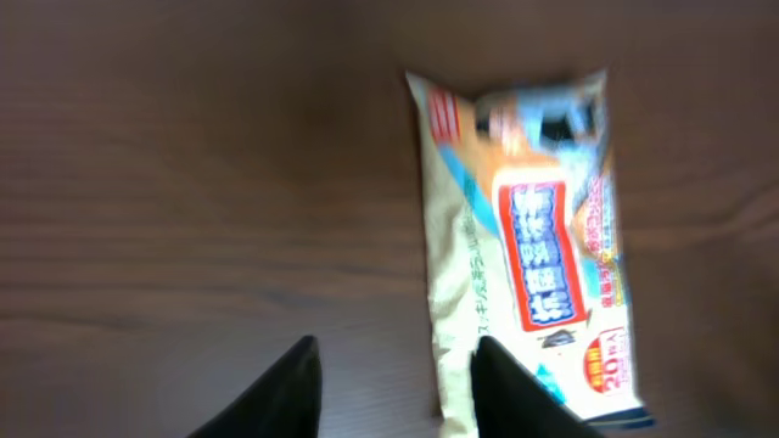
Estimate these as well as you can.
The TCP must translate sideways to align with the wet-wipe pack located at (528, 286), by 7 cm to the right.
The fingertips would come level with the wet-wipe pack located at (528, 286) after a forward move of 10 cm.
